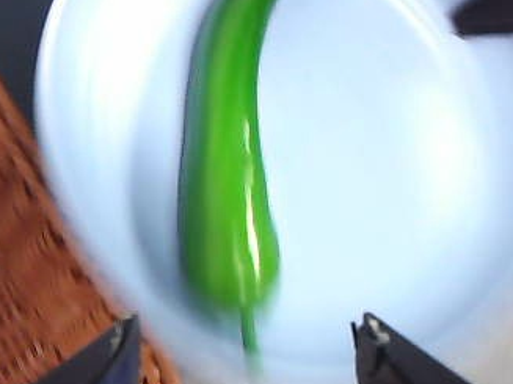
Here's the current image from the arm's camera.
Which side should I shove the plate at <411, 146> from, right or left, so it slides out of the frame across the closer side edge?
left

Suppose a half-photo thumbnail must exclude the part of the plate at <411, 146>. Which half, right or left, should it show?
left

